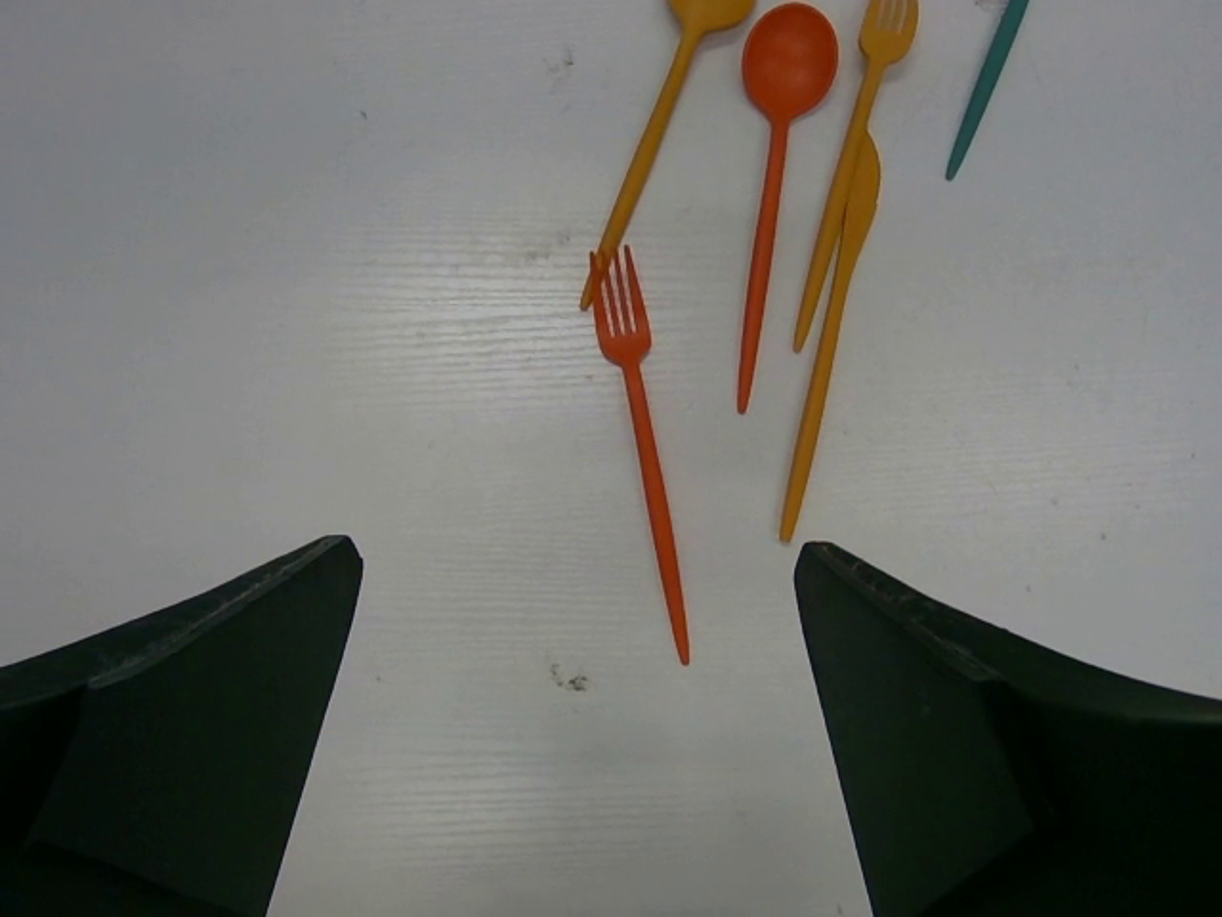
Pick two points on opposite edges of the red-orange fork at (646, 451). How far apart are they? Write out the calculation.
Actual size ≈ 17.1 cm
Edge pixels: (609, 263), (688, 658)
Size in pixels = √((688 − 609)² + (658 − 263)²) = 403 px
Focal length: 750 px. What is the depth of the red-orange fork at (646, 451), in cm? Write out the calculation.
Distance from the camera = focal length × actual size / size in pixels = 750 × 17.1 / 403 = 31.8 cm
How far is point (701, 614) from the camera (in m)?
0.31
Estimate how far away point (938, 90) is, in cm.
32.8
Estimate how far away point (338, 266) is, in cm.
32.6
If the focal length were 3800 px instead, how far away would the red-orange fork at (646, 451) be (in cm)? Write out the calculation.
Distance from the camera = focal length × actual size / size in pixels = 3800 × 17.1 / 403 = 161.2 cm
